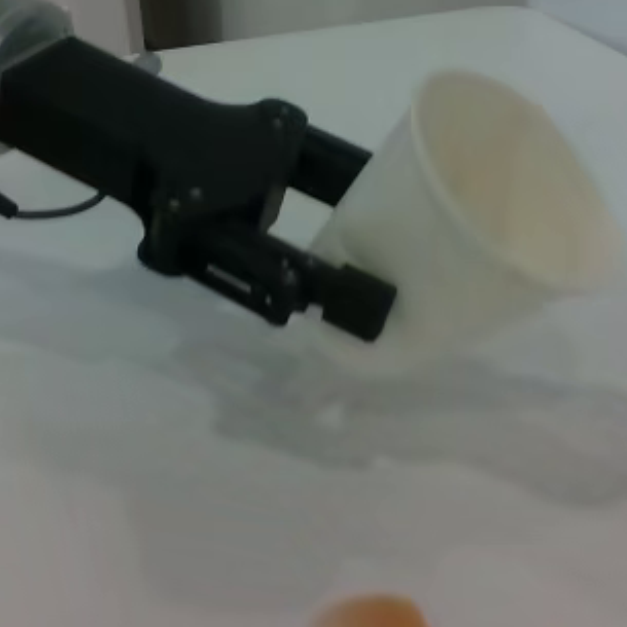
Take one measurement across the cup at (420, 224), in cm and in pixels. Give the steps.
Physical size ≈ 8.3 cm
Endpoints: (335, 264), (574, 154)
Size in the image = √((574 - 335)² + (264 - 154)²) = 263 px
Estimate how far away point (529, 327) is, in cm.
47.3
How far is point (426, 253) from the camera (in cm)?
34.9
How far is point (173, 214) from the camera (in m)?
0.357
